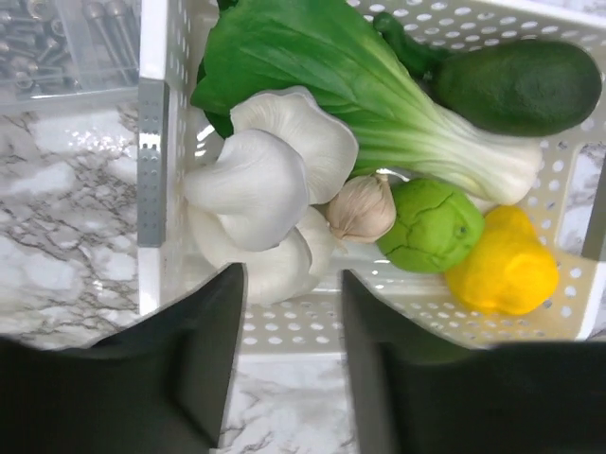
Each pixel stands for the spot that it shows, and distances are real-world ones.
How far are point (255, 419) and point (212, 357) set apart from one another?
0.805 ft

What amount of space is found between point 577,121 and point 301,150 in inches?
6.85

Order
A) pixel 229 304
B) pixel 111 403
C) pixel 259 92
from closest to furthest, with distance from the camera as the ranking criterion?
pixel 111 403, pixel 229 304, pixel 259 92

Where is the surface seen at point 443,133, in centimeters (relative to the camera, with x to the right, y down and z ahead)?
(8.8, -6.2, 23.6)

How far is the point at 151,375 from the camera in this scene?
0.061 m

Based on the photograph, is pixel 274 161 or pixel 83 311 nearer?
pixel 274 161

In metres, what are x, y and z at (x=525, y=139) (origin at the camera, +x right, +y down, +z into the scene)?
(0.147, -0.062, 0.246)

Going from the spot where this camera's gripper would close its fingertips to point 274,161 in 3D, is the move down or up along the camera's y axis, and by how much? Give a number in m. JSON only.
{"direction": "up", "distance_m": 0.056}

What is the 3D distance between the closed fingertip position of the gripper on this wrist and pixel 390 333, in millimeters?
72

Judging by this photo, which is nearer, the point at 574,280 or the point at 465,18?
the point at 465,18

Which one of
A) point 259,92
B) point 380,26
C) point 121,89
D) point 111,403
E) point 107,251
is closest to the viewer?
point 111,403

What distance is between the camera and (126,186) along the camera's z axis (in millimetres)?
252

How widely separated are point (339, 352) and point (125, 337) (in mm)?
160

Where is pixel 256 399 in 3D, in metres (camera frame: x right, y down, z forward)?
(-0.041, 0.140, 0.308)

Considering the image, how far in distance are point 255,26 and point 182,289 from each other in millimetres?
180

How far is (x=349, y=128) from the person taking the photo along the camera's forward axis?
218mm

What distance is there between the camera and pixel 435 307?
0.950 ft

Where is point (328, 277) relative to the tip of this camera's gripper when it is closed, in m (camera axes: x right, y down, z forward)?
(0.024, 0.018, 0.147)

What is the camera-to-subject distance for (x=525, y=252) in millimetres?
249

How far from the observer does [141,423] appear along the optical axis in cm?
6.2

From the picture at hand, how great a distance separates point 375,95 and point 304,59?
1.81 inches

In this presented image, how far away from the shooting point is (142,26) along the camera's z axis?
0.527 feet

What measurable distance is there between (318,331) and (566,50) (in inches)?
8.55

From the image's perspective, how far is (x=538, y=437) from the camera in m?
0.030

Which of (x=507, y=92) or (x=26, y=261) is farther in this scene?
(x=26, y=261)

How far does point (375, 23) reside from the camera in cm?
21.5

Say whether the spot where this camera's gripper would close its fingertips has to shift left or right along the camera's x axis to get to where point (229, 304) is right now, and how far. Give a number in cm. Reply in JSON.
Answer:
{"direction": "left", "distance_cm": 1.9}
